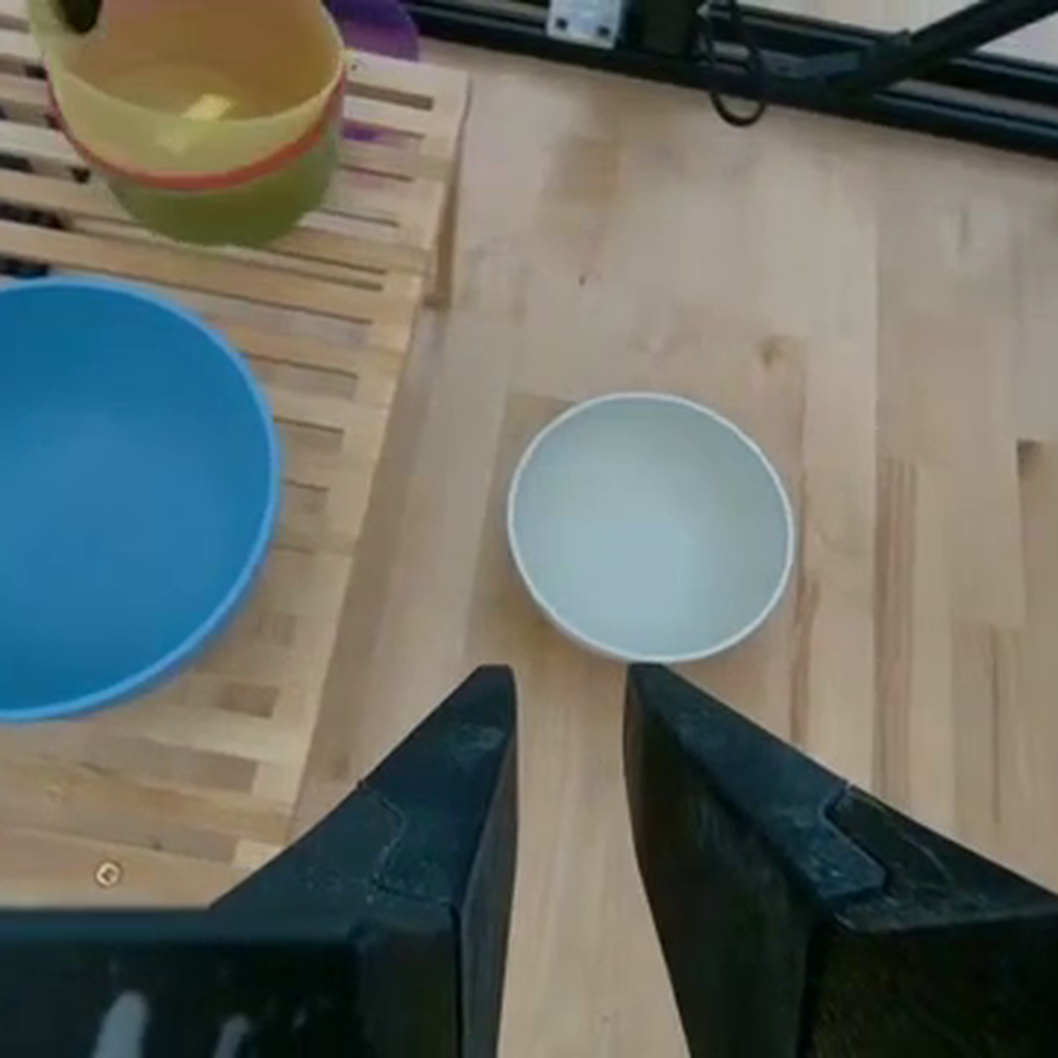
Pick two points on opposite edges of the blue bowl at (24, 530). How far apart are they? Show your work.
Real size ≈ 14.3 cm
Edges: (27, 283), (27, 718)
Apparent size = 718 − 283 = 435 px
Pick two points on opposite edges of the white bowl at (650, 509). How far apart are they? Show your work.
Real size ≈ 14.9 cm
Edges: (509, 529), (794, 529)
Apparent size = 794 − 509 = 285 px
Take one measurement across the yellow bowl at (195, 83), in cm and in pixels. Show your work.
Real size ≈ 11.0 cm
Edges: (54, 89), (333, 89)
Apparent size = 333 − 54 = 279 px
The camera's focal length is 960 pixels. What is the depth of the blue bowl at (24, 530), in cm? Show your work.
Depth = focal length × real size ÷ apparent size = 960 × 14.3 ÷ 435 = 31.6 cm
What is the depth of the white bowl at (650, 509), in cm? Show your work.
Depth = focal length × real size ÷ apparent size = 960 × 14.9 ÷ 285 = 50.2 cm
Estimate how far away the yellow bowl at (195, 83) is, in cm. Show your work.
Depth = focal length × real size ÷ apparent size = 960 × 11.0 ÷ 279 = 37.8 cm
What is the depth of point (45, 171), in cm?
43.2
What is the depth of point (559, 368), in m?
0.60
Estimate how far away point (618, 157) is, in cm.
67.5
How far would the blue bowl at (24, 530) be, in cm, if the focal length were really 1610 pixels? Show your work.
Depth = focal length × real size ÷ apparent size = 1610 × 14.3 ÷ 435 = 52.9 cm
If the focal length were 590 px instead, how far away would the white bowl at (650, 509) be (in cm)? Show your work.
Depth = focal length × real size ÷ apparent size = 590 × 14.9 ÷ 285 = 30.8 cm
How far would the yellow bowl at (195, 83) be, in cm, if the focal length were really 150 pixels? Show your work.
Depth = focal length × real size ÷ apparent size = 150 × 11.0 ÷ 279 = 5.9 cm
